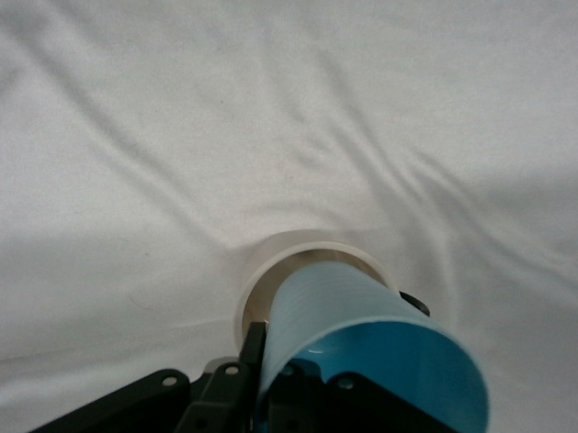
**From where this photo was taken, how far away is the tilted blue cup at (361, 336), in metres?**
Roughly 0.196 m from the viewpoint.

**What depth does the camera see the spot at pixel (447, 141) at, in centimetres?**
Depth: 28.3 cm.

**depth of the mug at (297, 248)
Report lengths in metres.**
Approximately 0.260 m.

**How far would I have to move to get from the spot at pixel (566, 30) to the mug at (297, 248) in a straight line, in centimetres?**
I'd say 27.9 cm.

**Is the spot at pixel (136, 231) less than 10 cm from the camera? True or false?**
False.

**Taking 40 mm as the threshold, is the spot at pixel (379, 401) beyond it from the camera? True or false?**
True.

